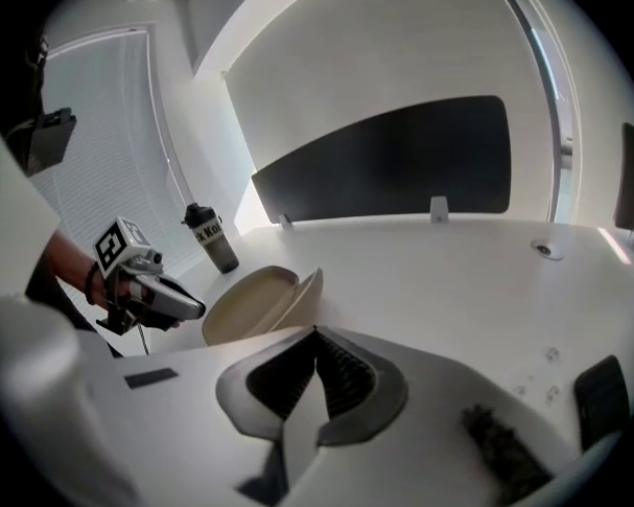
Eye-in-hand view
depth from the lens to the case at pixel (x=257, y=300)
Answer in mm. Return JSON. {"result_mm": 245}
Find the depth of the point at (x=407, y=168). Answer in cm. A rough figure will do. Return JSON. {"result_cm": 29}
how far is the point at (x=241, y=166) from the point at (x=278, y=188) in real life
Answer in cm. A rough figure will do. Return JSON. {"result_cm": 46}
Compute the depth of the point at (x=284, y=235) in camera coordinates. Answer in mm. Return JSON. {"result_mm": 557}
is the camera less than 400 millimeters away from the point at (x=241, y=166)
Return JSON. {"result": false}
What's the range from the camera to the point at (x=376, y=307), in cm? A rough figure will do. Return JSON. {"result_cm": 19}
